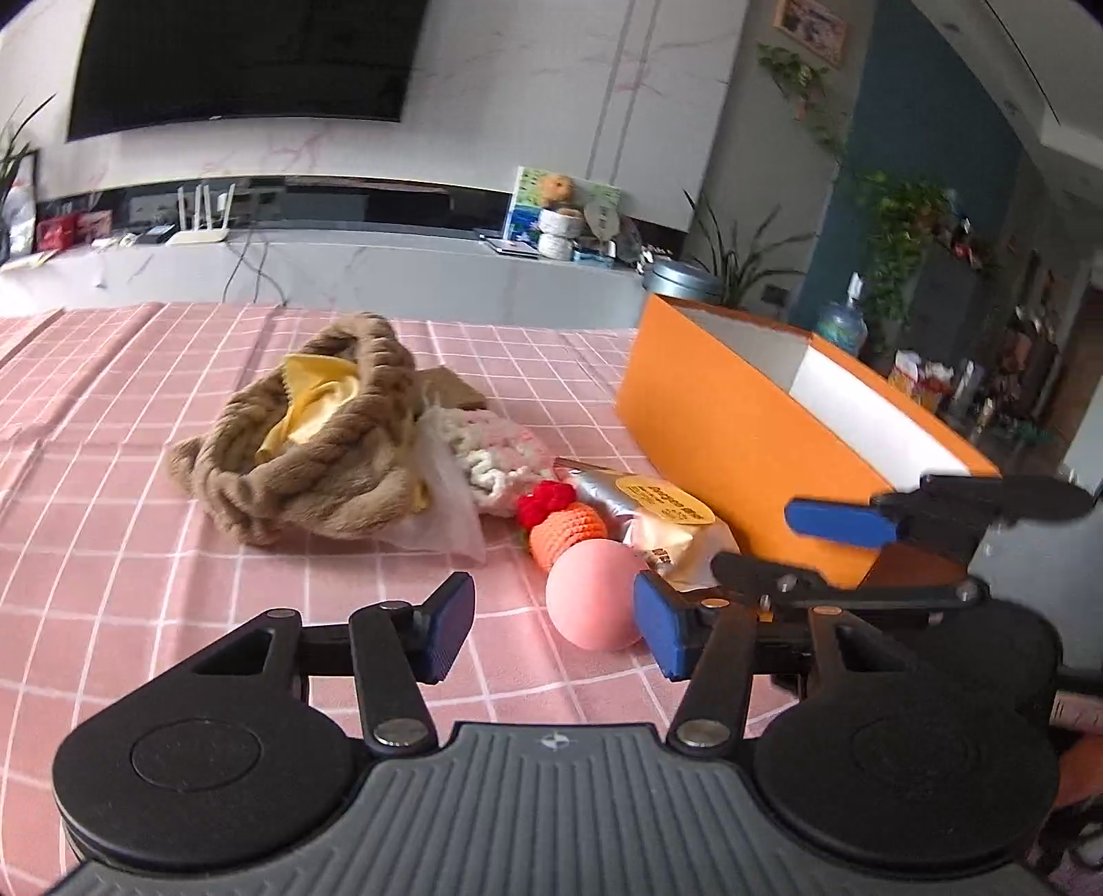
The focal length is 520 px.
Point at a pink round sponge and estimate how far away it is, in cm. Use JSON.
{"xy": [587, 592], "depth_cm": 22.0}
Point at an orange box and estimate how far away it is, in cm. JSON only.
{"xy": [749, 412], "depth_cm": 30.3}
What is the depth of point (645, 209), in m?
1.840
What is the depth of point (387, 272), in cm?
142.9
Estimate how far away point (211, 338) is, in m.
0.441
